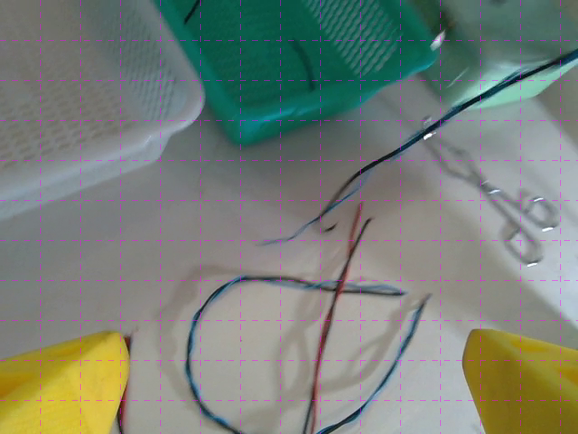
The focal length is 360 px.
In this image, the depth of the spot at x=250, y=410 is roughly 12.0 in.
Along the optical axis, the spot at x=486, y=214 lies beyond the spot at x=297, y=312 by 4.1 in.
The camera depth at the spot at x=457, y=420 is 13.6 in.
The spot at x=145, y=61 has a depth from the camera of 12.8 in.
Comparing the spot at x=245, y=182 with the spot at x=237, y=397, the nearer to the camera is the spot at x=237, y=397.
